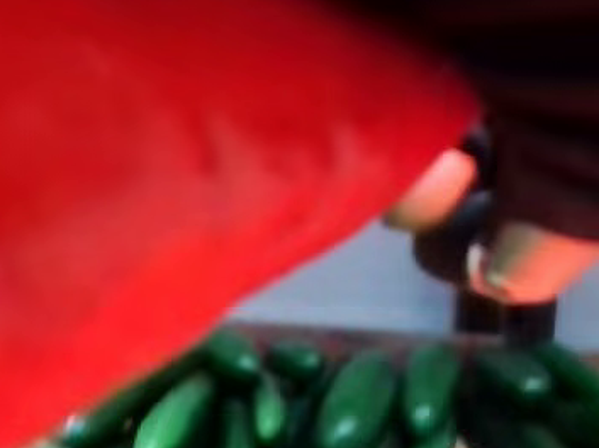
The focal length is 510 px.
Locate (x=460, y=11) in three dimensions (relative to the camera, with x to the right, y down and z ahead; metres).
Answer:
(0.023, -0.030, 0.078)

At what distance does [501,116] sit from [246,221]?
0.052m

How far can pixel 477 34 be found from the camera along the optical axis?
0.263 ft

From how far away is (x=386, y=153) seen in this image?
0.291 feet

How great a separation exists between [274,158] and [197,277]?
0.78 inches

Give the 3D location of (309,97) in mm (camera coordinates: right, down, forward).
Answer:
(1, -18, 77)

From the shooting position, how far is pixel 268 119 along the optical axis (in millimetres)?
72

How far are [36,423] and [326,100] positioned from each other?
0.059 meters

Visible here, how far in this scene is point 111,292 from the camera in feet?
0.203

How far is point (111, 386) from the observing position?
6.8cm

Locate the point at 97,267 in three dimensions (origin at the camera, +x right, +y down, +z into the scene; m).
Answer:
(-0.024, 0.005, 0.060)

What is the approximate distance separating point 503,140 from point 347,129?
3.8cm

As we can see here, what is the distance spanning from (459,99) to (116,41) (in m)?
0.060

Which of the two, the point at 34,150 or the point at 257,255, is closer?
the point at 34,150

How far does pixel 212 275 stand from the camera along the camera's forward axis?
0.074 meters

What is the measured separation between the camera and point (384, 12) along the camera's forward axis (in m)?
0.084

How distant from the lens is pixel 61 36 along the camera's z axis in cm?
5.7

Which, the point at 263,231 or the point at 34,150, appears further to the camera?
the point at 263,231

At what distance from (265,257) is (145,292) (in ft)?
0.067

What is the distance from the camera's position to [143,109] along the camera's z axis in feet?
0.202
